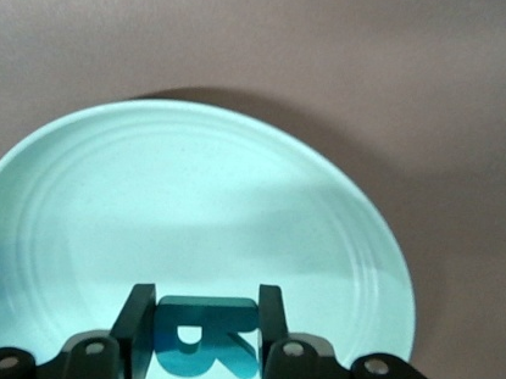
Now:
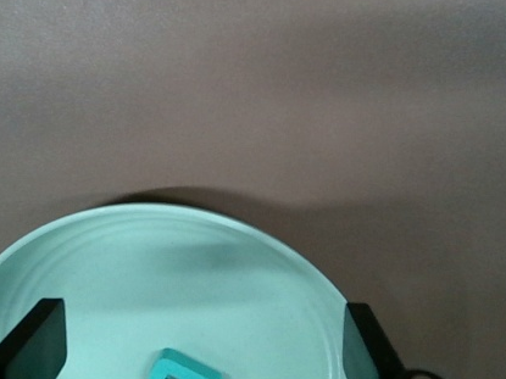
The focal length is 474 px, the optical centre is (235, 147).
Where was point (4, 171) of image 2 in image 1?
[3, 75]
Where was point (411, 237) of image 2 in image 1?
[452, 139]
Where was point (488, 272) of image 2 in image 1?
out of view
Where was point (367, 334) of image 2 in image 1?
on the gripper
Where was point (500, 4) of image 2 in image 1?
out of view
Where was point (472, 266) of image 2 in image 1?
out of view
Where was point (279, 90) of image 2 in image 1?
out of view
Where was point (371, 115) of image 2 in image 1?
out of view
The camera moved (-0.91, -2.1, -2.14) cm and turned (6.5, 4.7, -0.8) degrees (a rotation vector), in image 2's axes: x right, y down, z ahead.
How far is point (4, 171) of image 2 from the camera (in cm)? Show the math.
In image 1: (3, 75)
Lens distortion: small
With the camera's turn undone = (3, 75) rotated by (-6.5, -4.7, 0.8) degrees = (-44, 124)
Parallax in x = -44 - 4 = -48 px
Pixels from centre = -44 - 235 = -279 px
Depth = (focal length × move right - pixels from centre × move ahead) / parallax = (474 × (-0.91) - (-279) × (-2.14)) / (-48) = (-431.34 - 597.06) / (-48) = -1028.4 / (-48) = 21.4 cm
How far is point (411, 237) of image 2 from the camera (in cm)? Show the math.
In image 1: (452, 139)
Lens distortion: small
With the camera's turn undone = (452, 139) rotated by (-6.5, -4.7, 0.8) degrees = (407, 195)
Parallax in y = 195 - 237 = -42 px
Pixels from centre = 195 - 147 = 48 px
Depth = (focal length × move down - pixels from centre × move ahead) / parallax = (474 × (-2.1) - 48 × (-2.14)) / (-42) = (-995.4 - (-102.72)) / (-42) = -892.68 / (-42) = 21.3 cm
